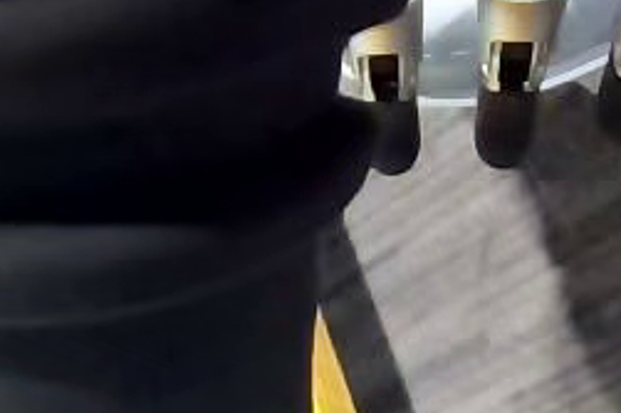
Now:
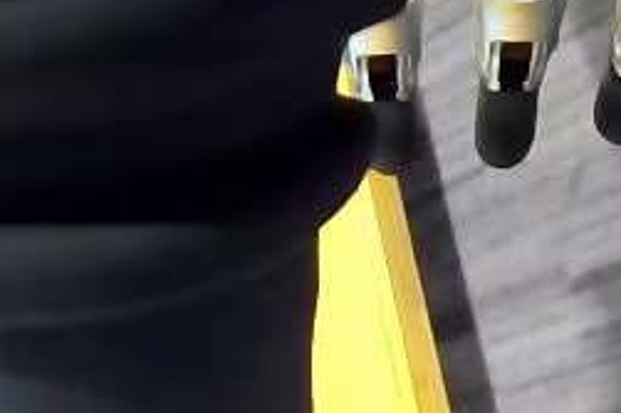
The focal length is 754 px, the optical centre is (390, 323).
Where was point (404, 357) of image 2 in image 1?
out of view
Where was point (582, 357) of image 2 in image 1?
out of view
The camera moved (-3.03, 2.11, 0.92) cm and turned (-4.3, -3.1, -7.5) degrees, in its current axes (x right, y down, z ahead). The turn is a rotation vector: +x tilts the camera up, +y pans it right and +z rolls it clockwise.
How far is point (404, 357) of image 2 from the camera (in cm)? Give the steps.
Match in image 1: out of view, so can't triangulate
Estimated depth ≈ 50.7 cm
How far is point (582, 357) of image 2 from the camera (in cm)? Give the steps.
Match in image 1: out of view, so can't triangulate
Estimated depth ≈ 64.7 cm
